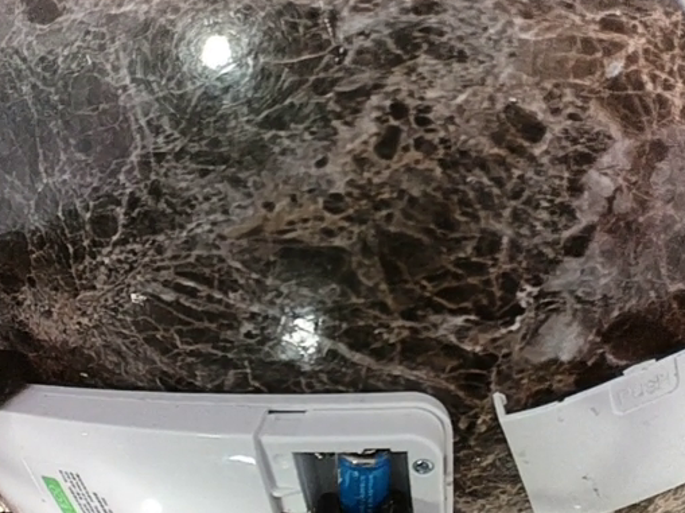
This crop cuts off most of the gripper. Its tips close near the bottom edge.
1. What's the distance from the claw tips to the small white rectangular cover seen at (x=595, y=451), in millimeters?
51 mm
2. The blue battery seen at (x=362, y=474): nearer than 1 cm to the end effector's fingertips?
no
